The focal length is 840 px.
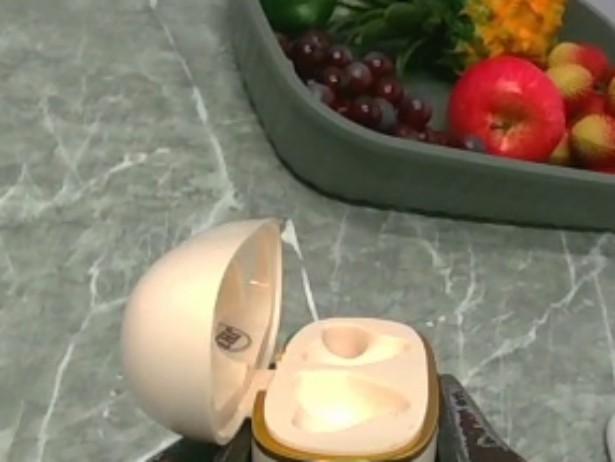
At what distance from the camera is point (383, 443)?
0.099 metres

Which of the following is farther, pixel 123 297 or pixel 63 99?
pixel 63 99

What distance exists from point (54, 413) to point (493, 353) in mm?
236

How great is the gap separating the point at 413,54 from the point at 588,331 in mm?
237

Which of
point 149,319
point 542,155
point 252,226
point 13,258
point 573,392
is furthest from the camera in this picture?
point 542,155

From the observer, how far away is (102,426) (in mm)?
347

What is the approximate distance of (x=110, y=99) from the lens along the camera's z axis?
49.4 cm

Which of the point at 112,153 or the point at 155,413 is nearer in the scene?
the point at 155,413

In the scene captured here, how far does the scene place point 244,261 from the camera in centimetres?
11.4

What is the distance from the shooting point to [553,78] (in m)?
0.588

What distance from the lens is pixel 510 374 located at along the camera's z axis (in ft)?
1.490

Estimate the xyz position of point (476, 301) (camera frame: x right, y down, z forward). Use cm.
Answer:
(10.0, 4.2, 48.6)

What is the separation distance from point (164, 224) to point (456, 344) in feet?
0.551

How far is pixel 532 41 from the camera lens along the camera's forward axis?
615mm

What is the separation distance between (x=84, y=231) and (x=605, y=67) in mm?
414

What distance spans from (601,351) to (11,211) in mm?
339

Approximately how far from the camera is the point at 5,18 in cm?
51.1

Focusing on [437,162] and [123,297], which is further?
[437,162]

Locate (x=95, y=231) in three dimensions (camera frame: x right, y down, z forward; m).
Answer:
(-0.101, 0.001, 0.421)

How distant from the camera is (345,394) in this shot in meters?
0.112

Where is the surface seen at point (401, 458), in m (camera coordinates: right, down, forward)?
(0.011, 0.027, 0.098)

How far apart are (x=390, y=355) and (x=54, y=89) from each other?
39.8 centimetres

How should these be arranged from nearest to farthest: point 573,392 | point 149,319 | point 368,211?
point 149,319
point 573,392
point 368,211
